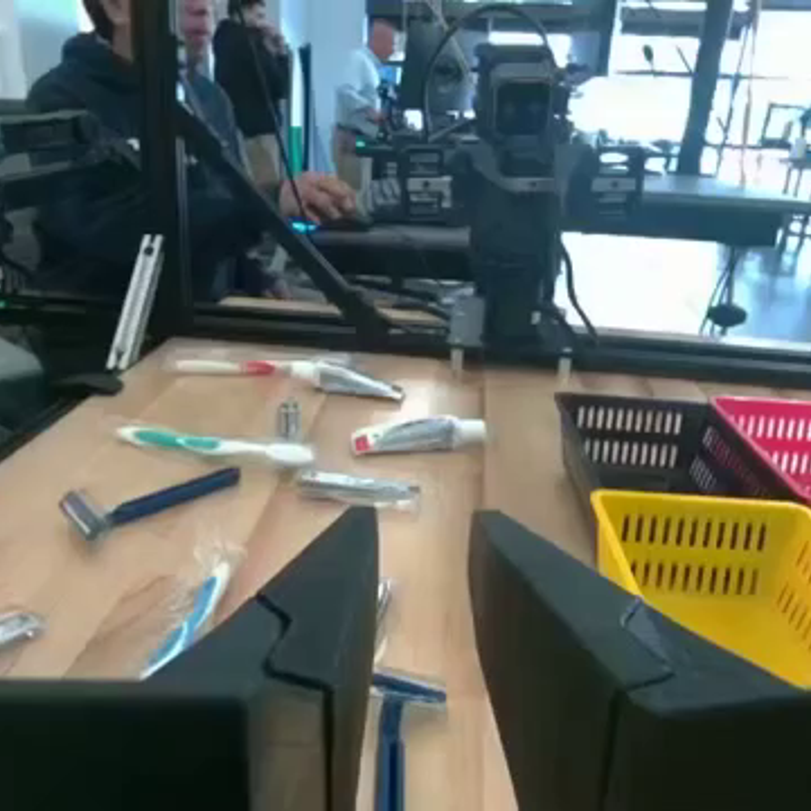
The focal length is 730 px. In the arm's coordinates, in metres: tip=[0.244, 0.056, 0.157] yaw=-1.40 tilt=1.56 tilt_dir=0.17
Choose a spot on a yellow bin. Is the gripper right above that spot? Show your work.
Yellow bin: pixel (742, 564)
Spot straight below the gripper: below the image
Gap right in the image ~ 0.188 m
Gap up in the image ~ 0.226 m
Image right, in the arm's axes = (cos(yaw), sin(yaw)) = (cos(-1.40), sin(-1.40)) = (0.170, -0.985)
Image up, in the arm's axes = (-sin(yaw), cos(yaw)) = (0.985, 0.170)
Move = gap right * image right + gap up * image up = 0.188 * (0.170, -0.985) + 0.226 * (0.985, 0.170) = (0.255, -0.147) m
Target = tip + move = (0.244, 0.056) + (0.255, -0.147) = (0.499, -0.091) m
Length of the move = sqrt(0.255**2 + (-0.147)**2) = 0.294 m
Lined up (within 0.02 m)? 0.294 >= 0.02, so no
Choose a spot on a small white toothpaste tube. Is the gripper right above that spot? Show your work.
Small white toothpaste tube: pixel (435, 431)
Spot straight below the gripper: below the image
Gap right in the image ~ 0.045 m
Gap up in the image ~ 0.407 m
Image right, in the arm's axes = (cos(yaw), sin(yaw)) = (cos(-1.40), sin(-1.40)) = (0.170, -0.985)
Image up, in the arm's axes = (-sin(yaw), cos(yaw)) = (0.985, 0.170)
Move = gap right * image right + gap up * image up = 0.045 * (0.170, -0.985) + 0.407 * (0.985, 0.170) = (0.409, 0.025) m
Target = tip + move = (0.244, 0.056) + (0.409, 0.025) = (0.653, 0.081) m
Length of the move = sqrt(0.409**2 + 0.025**2) = 0.410 m
Lined up (within 0.02 m)? 0.410 >= 0.02, so no
